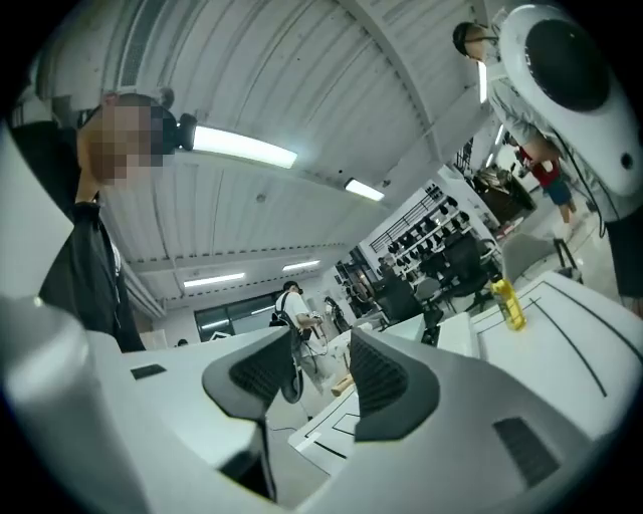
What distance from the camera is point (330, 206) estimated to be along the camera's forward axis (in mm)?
2963

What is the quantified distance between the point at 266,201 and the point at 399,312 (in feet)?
8.172

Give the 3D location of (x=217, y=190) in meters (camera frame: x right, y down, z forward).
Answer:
(-1.293, -0.814, 1.565)

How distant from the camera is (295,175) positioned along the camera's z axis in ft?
5.929

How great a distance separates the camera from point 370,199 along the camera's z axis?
310.1 centimetres

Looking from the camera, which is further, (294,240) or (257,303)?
(257,303)

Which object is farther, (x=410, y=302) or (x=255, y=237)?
(x=255, y=237)

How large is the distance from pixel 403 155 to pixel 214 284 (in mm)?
5163

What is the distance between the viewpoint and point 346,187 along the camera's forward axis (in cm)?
213.6

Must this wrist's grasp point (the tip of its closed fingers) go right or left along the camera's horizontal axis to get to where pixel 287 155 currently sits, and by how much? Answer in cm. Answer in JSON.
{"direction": "left", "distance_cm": 32.7}

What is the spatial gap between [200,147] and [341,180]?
2.123 m

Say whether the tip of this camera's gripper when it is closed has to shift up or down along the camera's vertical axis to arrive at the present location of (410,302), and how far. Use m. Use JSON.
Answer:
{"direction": "down", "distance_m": 0.613}

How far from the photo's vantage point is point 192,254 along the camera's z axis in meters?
2.185

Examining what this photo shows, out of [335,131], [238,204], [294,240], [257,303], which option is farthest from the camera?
[257,303]

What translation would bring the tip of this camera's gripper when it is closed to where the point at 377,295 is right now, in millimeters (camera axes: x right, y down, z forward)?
(800, 520, 1950)

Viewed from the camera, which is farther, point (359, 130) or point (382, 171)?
point (382, 171)

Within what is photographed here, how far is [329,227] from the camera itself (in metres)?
3.725

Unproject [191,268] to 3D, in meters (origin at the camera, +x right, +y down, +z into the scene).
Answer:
(-2.345, 0.229, 2.210)

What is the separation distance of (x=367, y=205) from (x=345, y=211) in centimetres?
63.2

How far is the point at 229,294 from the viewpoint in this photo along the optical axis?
159.50 inches

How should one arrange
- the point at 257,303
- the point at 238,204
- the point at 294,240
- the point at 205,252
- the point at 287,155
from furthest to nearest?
the point at 257,303 > the point at 294,240 > the point at 205,252 > the point at 238,204 > the point at 287,155

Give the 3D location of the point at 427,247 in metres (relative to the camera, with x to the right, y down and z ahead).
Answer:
(2.296, -0.182, 2.895)

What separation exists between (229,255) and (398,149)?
12.597 feet

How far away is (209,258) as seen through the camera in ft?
8.034

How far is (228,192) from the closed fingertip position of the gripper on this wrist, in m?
2.153

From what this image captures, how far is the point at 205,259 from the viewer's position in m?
2.397

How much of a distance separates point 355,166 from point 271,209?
1.574 meters
